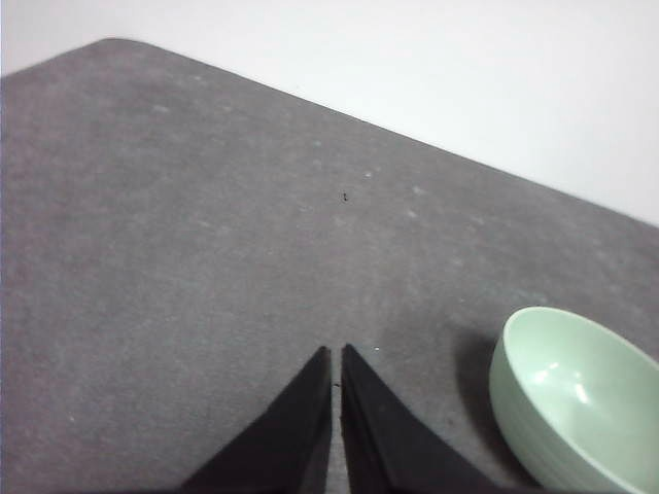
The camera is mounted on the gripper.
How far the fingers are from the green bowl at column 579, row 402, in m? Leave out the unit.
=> 0.266
